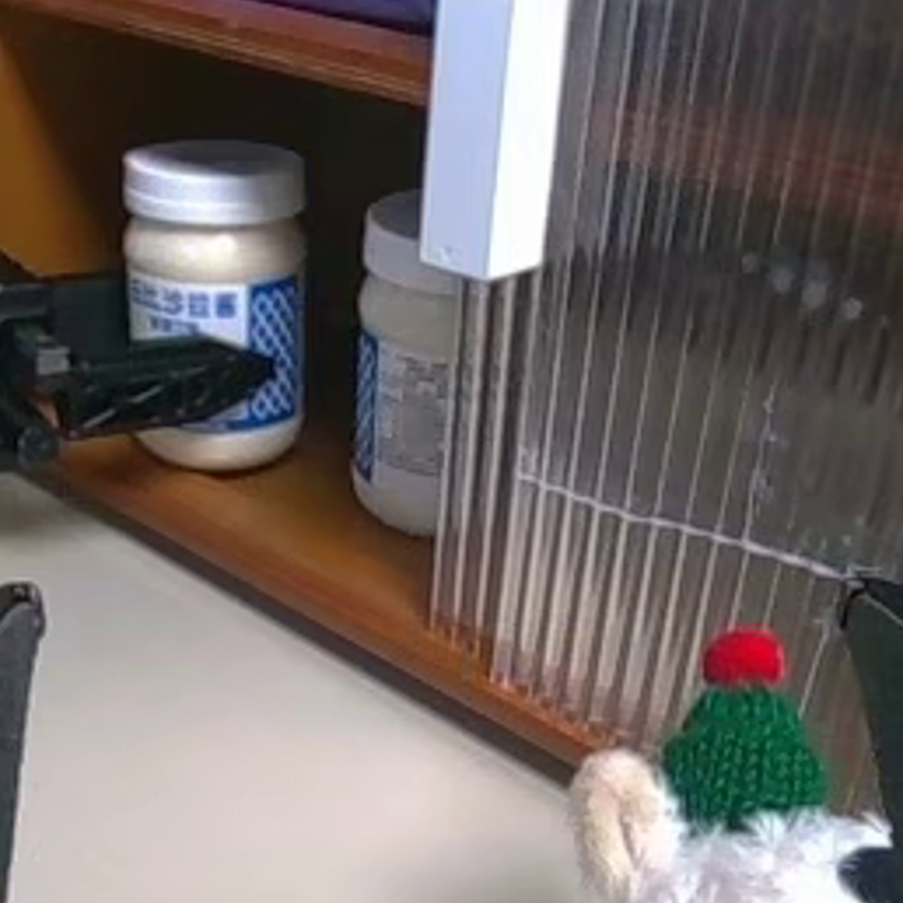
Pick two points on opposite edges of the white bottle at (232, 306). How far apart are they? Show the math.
True size ≈ 5.1 cm
Opposite edges: (131, 306), (302, 306)
Size in pixels = 302 - 131 = 171 px
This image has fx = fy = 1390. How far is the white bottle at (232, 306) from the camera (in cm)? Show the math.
Depth = focal length · true size / size in pixels = 1390 · 5.1 / 171 = 41.5 cm
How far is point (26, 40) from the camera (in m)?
0.41
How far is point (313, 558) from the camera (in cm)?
38.0
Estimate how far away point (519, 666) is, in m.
0.33
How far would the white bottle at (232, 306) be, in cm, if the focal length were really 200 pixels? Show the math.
Depth = focal length · true size / size in pixels = 200 · 5.1 / 171 = 6.0 cm
